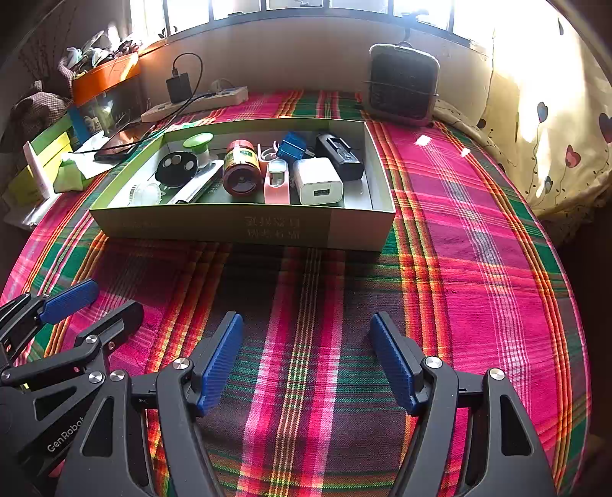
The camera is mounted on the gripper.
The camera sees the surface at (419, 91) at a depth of 10 inches.
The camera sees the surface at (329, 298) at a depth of 5 inches.
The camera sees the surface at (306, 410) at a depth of 4 inches.
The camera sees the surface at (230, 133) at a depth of 9 inches.
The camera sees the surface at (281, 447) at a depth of 3 inches.
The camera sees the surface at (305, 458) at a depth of 3 inches.
